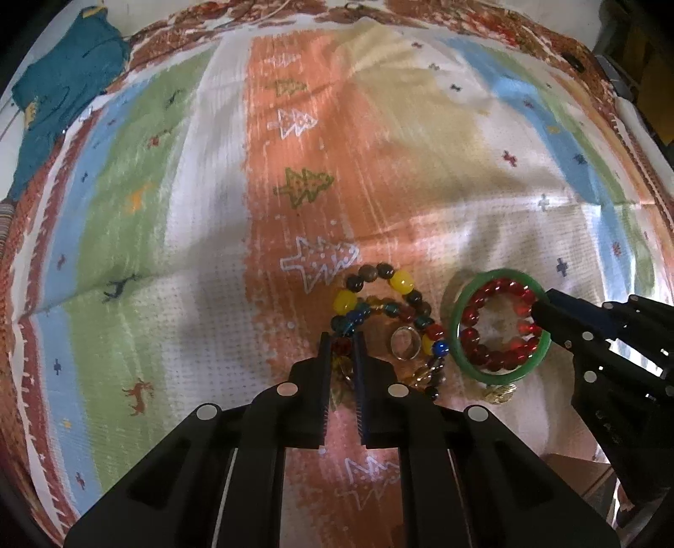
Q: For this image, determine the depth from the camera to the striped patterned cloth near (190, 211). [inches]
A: 6.3 in.
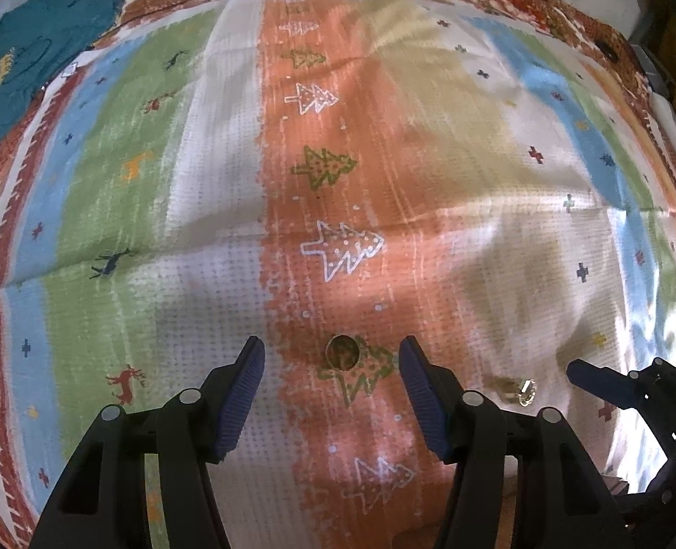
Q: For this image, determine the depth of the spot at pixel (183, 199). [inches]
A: 6.3 in.
